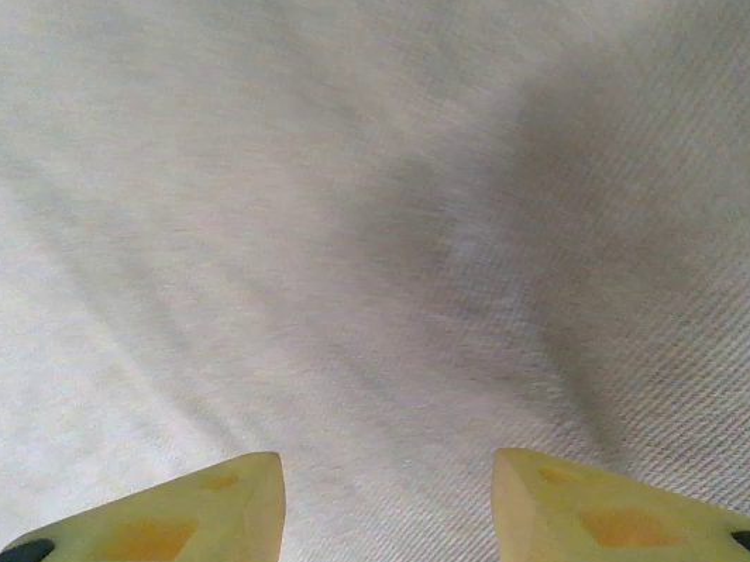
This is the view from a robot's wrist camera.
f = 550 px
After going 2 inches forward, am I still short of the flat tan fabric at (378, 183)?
no
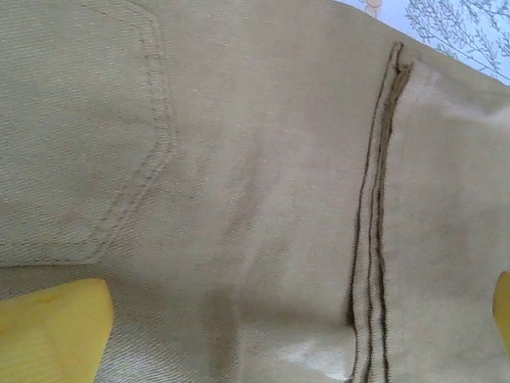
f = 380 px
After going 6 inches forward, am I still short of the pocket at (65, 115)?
no
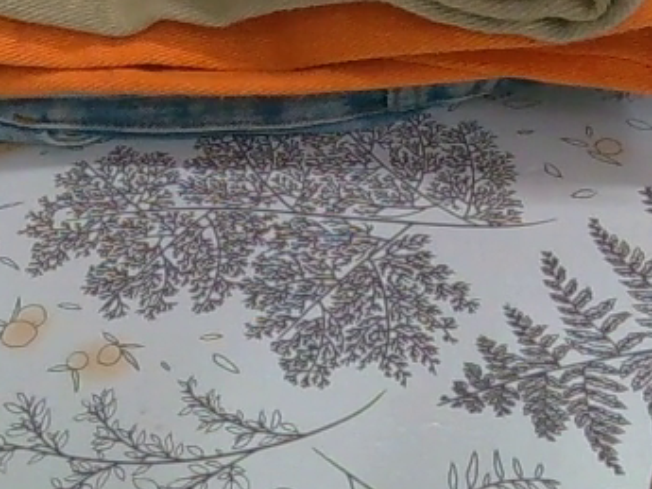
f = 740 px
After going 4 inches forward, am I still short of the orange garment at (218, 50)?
yes
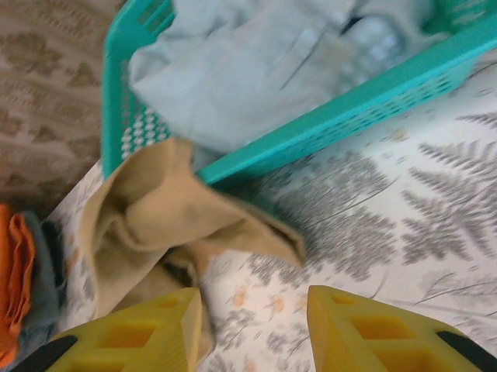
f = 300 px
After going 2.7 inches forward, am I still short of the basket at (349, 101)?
yes
